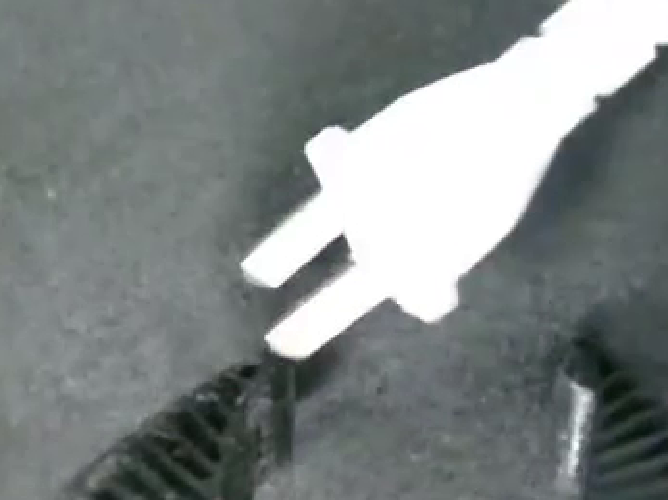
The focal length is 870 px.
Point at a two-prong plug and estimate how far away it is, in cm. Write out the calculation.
Position in the image: (453, 179)
Edge pixels: (277, 351), (565, 2)
Size in pixels = √((565 - 277)² + (351 - 2)²) = 452 px
True size ≈ 5.2 cm
Depth = focal length · true size / size in pixels = 870 · 5.2 / 452 = 10.0 cm
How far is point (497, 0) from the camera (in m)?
0.10
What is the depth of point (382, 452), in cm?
13.2
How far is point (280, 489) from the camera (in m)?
0.14
